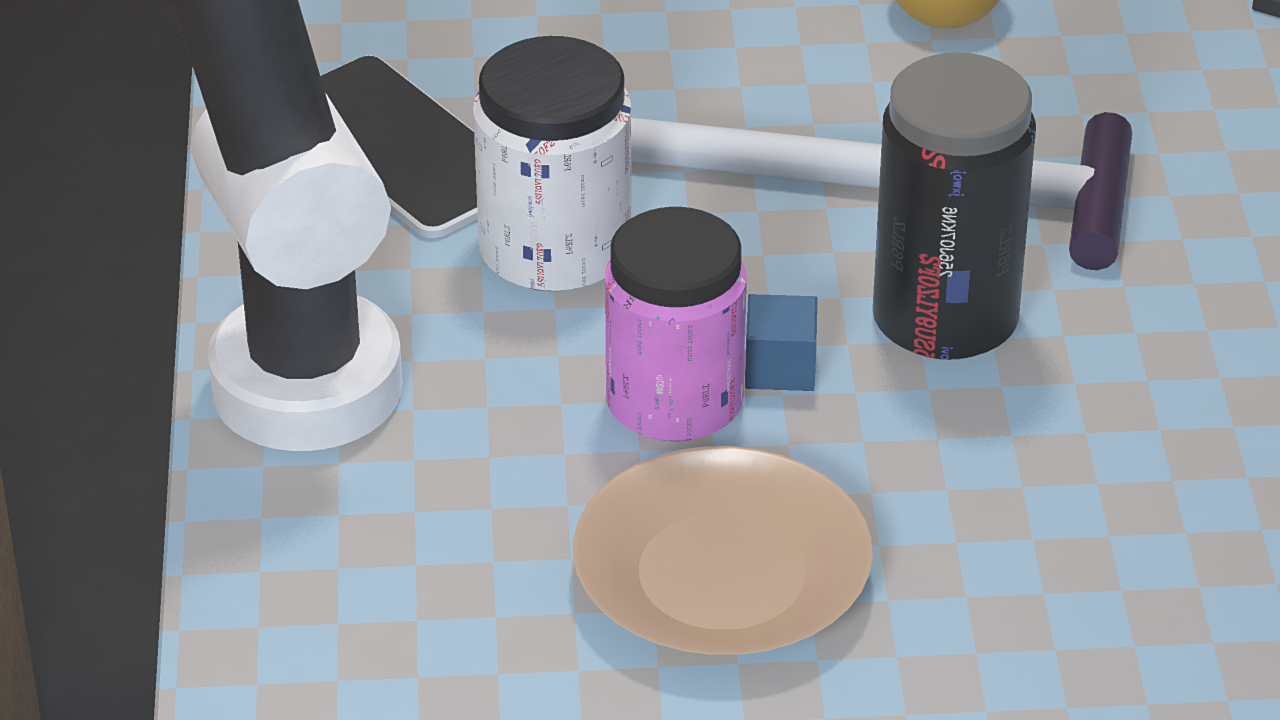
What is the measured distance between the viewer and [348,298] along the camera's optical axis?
72.44 inches

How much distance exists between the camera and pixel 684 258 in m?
1.815

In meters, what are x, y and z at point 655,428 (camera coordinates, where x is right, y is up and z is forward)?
(0.008, -0.035, 1.859)

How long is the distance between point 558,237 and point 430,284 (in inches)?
3.30

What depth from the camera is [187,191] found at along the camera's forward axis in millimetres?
2030

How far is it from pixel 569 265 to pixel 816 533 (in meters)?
0.234

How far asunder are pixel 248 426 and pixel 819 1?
505mm

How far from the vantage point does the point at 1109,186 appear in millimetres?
1990

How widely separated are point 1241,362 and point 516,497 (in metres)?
0.399

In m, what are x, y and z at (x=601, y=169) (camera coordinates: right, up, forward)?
(-0.020, 0.101, 1.911)

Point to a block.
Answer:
(781, 342)

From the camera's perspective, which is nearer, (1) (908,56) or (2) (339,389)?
(2) (339,389)

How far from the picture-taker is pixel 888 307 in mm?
1911

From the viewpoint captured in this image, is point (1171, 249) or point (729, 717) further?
point (1171, 249)

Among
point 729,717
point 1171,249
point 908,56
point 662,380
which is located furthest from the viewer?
point 908,56

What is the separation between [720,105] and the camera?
2.089 metres

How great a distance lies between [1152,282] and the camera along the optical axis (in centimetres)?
196.8

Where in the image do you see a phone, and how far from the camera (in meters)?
(408, 145), 2.048 meters

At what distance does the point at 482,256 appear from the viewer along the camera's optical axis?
6.478 ft
